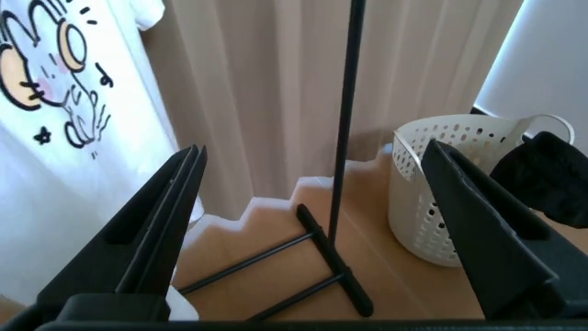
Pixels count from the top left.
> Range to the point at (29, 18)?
About 31.3 cm
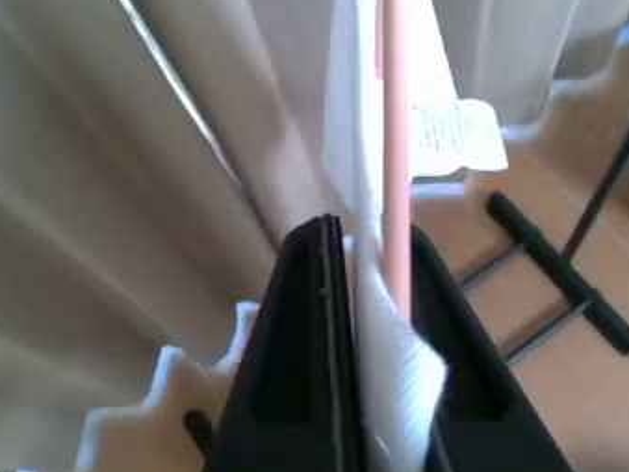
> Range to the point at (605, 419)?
About 108.6 cm
